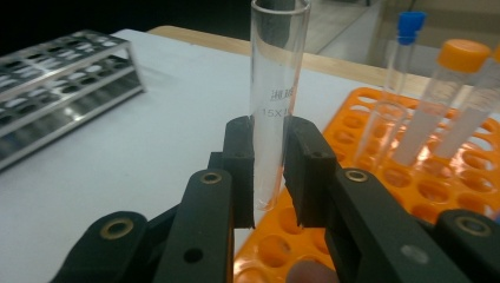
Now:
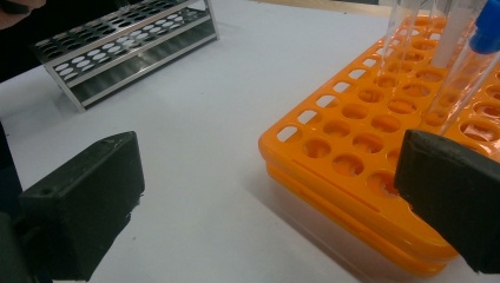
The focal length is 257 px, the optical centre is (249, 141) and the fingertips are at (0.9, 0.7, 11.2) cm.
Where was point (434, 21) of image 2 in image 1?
[385, 98]
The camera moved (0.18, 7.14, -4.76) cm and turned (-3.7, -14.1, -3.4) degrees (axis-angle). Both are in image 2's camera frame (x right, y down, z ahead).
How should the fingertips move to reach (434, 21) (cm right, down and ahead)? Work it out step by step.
Match in image 1: (385, 98)
Lens distortion: small
Corrected for the turn = (385, 98) rotated by (3.7, 14.1, 3.4) degrees = (487, 83)
Disparity in y = 83 - 21 = 62 px
Pixels from centre = 83 - 141 = -58 px
Depth = (focal length * move down - pixels from centre * move ahead) / disparity = (257 * 7.14 - (-58) * (-4.76)) / 62 = (1834.98 - 276.08) / 62 = 1558.9 / 62 = 25.1 cm
Right of the camera ~ 18.3 cm
Down from the camera ~ -11.8 cm
From the fingertips = (right, down, depth) - fingertips = (18.3, -11.8, 25.1) - (0.9, 0.7, 11.2) = (17.4, -12.5, 13.9) cm
Would the fingertips close on that exact spot? no
